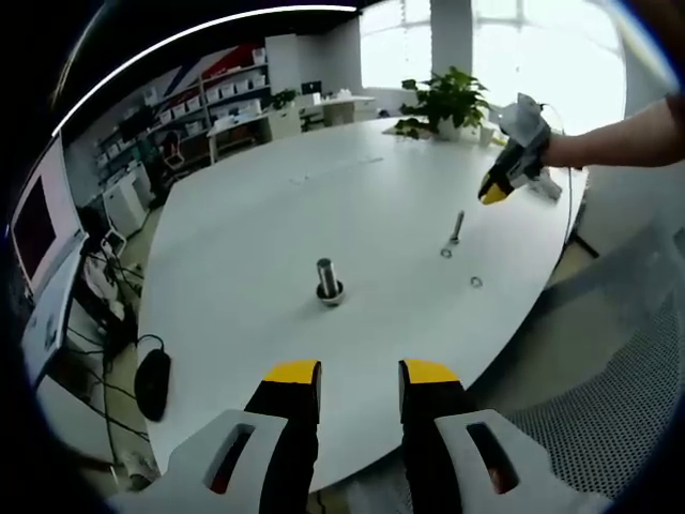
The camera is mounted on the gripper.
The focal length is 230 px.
Is the potted plant seen at column 450, row 99 or is the bolt seen at column 458, row 225 the farther one from the camera?
Probably the potted plant.
How far off is the table seen at column 268, row 214 from whoever took this picture? Give it in inches.
The camera is 18.5 inches from the table seen at column 268, row 214.
Tell me which of pixel column 250, row 99 and the threaded stud seen at column 328, row 281 is more distant from the lens.
Pixel column 250, row 99 sits farther back.
From this vantage point, how far off is pixel column 206, row 123? Give it in inches.
I'd say 129.8 inches.
I want to know how far the threaded stud seen at column 328, row 281 is from the potted plant seen at column 450, row 99. Give it in inches.
It's about 36.0 inches.
Give me the range from the camera to pixel column 365, row 119. Give it in inches.
Around 100.8 inches.
